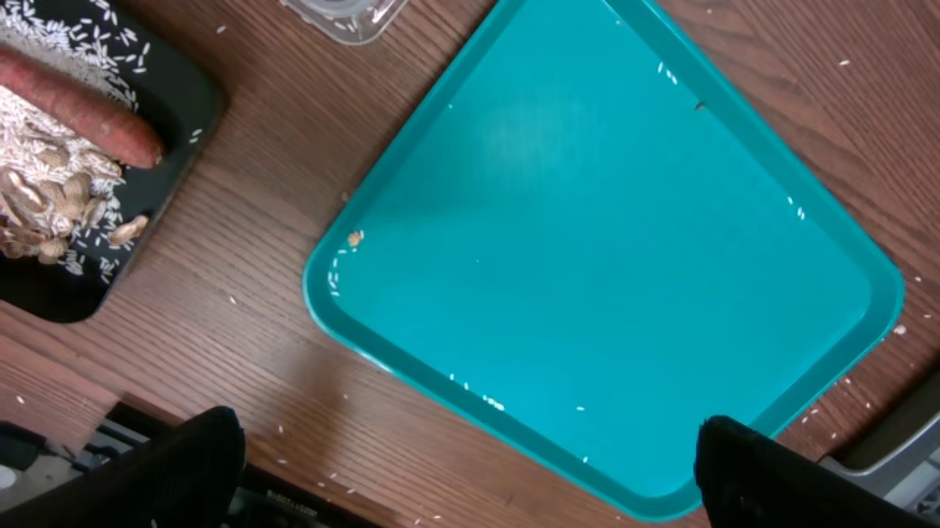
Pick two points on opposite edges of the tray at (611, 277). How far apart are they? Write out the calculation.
Real size ≈ 30.4 cm
Opposite edges: (489, 431), (744, 101)
Size in pixels = √((744 − 489)² + (431 − 101)²) = 417 px
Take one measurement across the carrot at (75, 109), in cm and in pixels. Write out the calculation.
Real size ≈ 2.3 cm
Opposite edges: (66, 124), (89, 89)
Size in pixels = √((89 − 66)² + (124 − 89)²) = 42 px
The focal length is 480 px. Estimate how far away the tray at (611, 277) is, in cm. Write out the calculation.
Depth = focal length × real size / size in pixels = 480 × 30.4 / 417 = 35.0 cm
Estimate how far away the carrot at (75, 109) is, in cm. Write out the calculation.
Depth = focal length × real size / size in pixels = 480 × 2.3 / 42 = 26.3 cm
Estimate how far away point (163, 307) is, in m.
0.331
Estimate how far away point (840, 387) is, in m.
0.431
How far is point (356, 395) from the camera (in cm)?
37.4
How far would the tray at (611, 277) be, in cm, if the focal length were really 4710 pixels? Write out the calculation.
Depth = focal length × real size / size in pixels = 4710 × 30.4 / 417 = 343.4 cm
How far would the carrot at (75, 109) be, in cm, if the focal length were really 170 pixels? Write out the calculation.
Depth = focal length × real size / size in pixels = 170 × 2.3 / 42 = 9.3 cm
